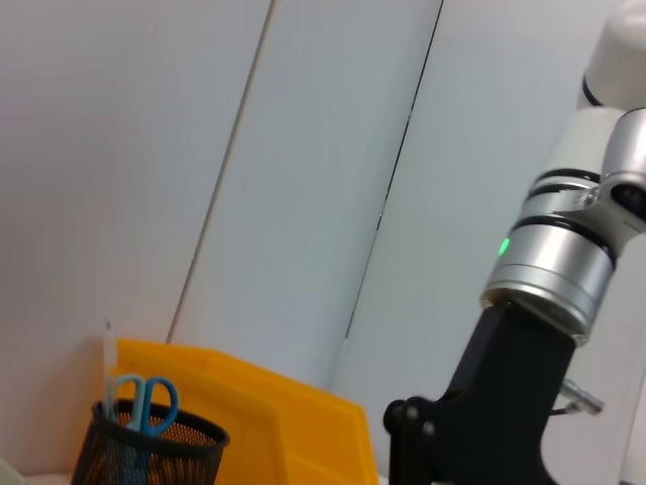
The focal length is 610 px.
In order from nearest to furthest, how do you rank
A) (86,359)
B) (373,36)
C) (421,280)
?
(86,359), (373,36), (421,280)

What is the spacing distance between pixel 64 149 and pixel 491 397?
0.345 m

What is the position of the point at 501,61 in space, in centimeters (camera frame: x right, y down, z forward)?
(27.4, -27.2, 91.9)

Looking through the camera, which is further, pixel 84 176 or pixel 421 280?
pixel 421 280

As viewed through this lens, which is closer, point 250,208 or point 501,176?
point 250,208

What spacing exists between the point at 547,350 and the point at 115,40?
1.251 ft

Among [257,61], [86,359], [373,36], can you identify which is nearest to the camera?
[86,359]

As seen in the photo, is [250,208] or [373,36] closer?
[250,208]

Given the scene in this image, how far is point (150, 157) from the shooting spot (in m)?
0.530

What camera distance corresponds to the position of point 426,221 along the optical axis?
3.031ft

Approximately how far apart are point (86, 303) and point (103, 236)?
0.186 ft

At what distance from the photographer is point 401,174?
0.958 m

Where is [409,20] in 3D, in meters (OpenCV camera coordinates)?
(0.134, -0.323, 0.891)

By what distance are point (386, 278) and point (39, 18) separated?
625mm

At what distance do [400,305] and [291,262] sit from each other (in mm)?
232

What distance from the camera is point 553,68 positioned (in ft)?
2.884

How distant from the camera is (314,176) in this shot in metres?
0.761

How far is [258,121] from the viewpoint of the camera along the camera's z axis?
643 mm

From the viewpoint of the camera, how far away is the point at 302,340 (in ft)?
2.723

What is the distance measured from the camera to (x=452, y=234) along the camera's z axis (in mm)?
900

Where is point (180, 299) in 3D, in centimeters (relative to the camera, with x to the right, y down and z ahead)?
(-13.3, 5.4, 60.1)

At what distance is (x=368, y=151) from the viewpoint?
874 mm

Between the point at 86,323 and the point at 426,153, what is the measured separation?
0.600 m
